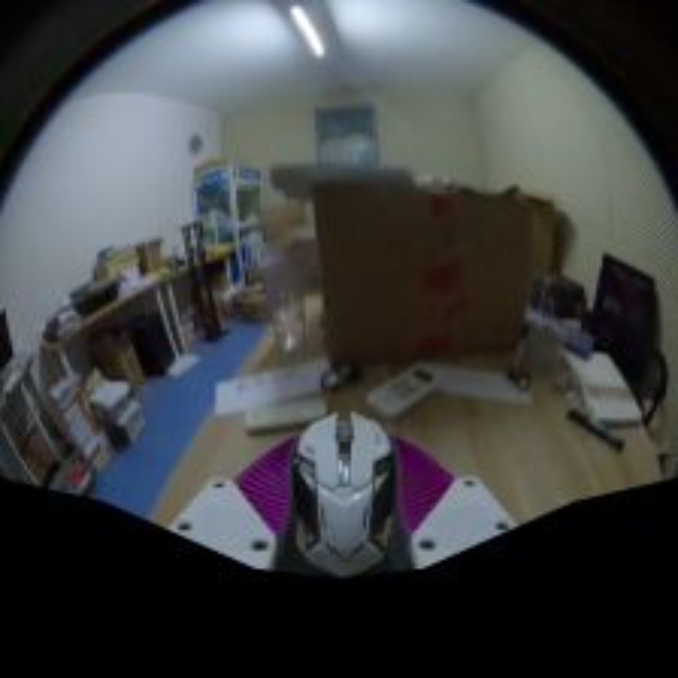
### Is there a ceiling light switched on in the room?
Yes, it is on.

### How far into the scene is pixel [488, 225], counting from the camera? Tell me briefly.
Pixel [488, 225] lies at roughly 37 cm from the camera.

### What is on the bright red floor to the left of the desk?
The floor is blue, not red.

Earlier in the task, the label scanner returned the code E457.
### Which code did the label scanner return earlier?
The label scanner returned the code E457.

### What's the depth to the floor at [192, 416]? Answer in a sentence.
As far as I can tell, the floor at [192, 416] is 137 cm from the camera.

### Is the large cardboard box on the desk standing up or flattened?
The large cardboard box is standing up.

